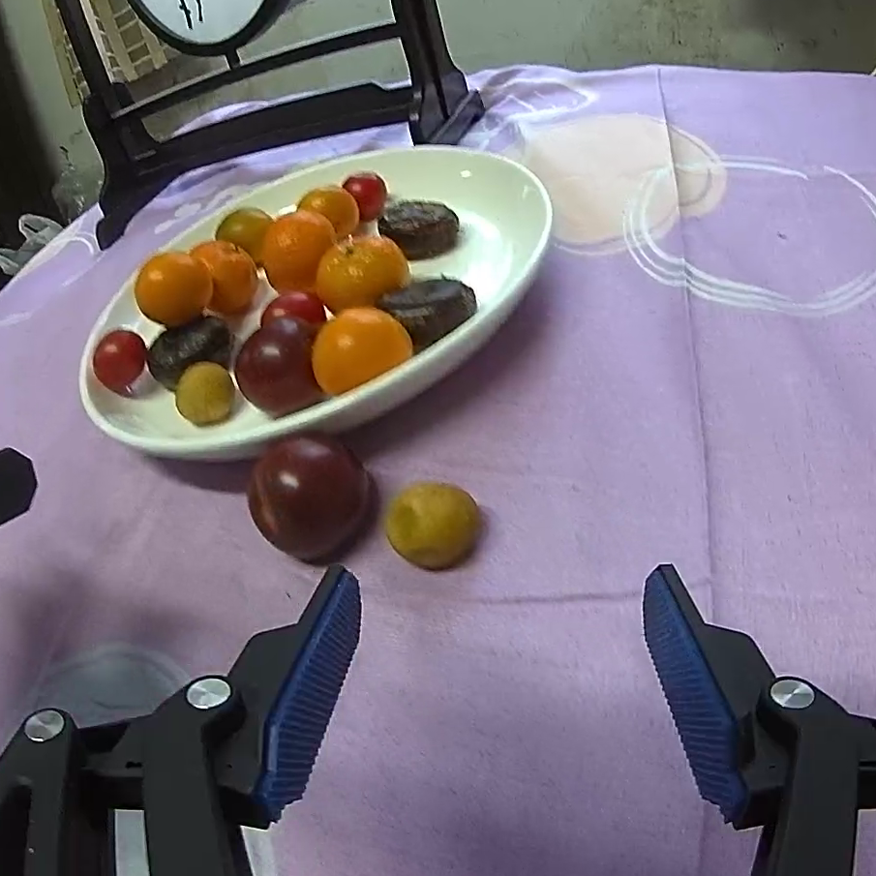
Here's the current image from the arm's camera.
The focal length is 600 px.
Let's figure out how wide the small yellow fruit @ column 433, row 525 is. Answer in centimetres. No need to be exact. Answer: ~3 cm
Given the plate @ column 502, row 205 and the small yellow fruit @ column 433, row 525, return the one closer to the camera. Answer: The small yellow fruit
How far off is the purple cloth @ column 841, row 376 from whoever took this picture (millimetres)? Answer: ~202 mm
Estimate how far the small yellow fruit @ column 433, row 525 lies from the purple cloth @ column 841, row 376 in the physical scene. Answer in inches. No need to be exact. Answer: ~6 in
